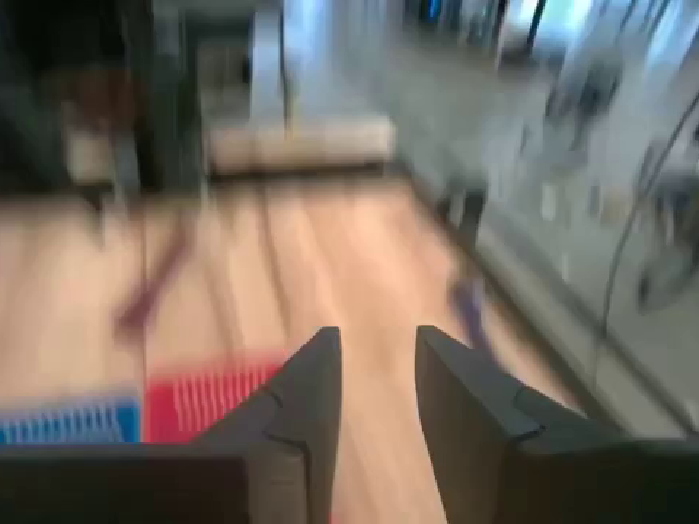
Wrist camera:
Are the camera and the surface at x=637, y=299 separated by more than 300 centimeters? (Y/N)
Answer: N
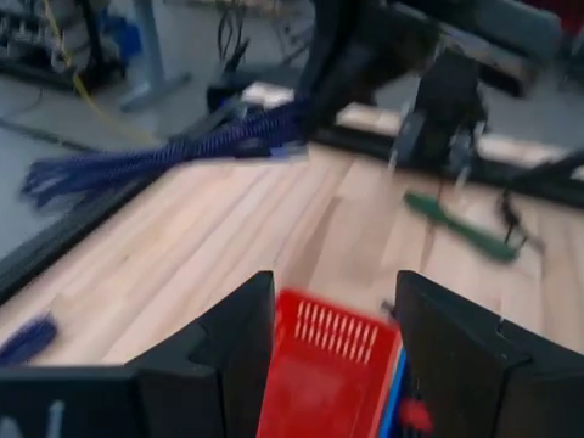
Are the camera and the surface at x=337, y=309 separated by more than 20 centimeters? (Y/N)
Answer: Y
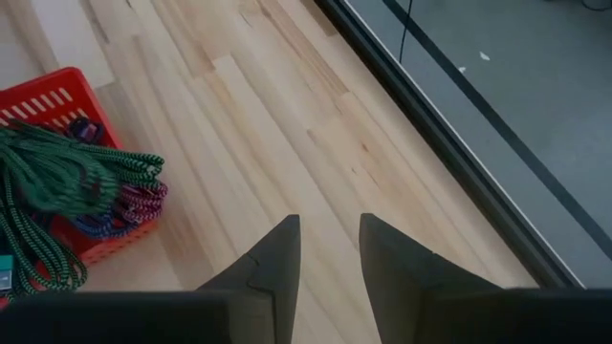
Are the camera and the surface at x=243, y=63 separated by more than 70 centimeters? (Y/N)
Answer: N
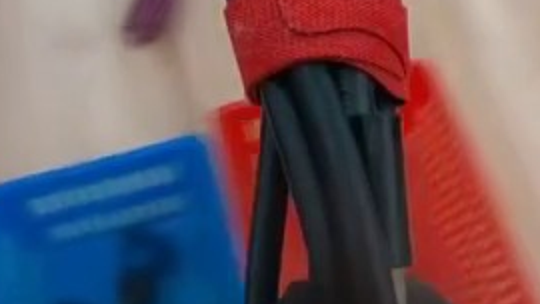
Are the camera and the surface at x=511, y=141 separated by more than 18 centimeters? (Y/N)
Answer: Y
